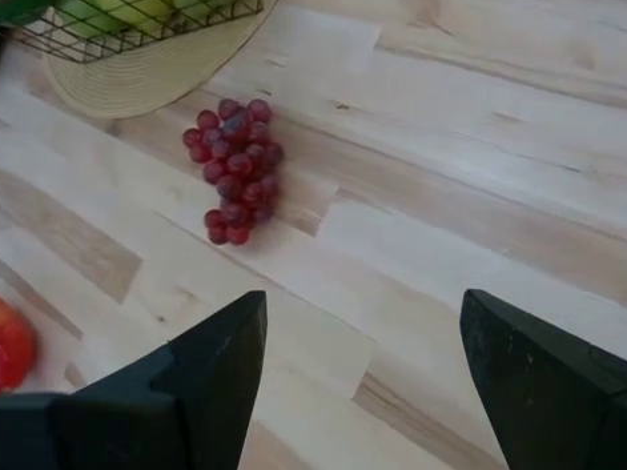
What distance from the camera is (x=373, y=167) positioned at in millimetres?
323

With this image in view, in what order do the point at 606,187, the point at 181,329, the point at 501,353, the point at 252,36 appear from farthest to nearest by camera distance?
the point at 252,36 → the point at 181,329 → the point at 606,187 → the point at 501,353

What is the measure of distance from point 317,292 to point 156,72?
0.29 m

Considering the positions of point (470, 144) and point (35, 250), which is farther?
point (35, 250)

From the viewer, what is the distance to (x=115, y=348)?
1.302 ft

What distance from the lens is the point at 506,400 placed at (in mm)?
83

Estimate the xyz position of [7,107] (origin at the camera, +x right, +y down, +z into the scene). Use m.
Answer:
(-0.391, -0.163, 0.562)

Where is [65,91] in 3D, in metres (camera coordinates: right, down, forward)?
(-0.288, -0.167, 0.511)

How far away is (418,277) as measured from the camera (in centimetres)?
29.1

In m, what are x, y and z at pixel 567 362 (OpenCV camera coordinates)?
(0.040, 0.020, 0.067)

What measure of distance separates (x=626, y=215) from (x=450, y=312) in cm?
11.7

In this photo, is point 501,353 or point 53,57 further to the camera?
point 53,57

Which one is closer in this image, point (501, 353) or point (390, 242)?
point (501, 353)

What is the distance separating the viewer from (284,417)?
0.31 metres

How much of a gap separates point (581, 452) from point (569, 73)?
28.5 cm

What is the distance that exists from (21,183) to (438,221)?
1.580ft

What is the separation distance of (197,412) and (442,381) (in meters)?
0.24

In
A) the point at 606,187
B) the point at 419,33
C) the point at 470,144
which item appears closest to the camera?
the point at 606,187

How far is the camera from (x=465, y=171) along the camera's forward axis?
0.959 ft

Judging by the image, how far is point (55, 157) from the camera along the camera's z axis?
495mm

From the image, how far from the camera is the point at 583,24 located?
0.913 ft

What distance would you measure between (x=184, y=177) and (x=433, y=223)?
9.15 inches

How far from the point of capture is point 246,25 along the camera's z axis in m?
0.41
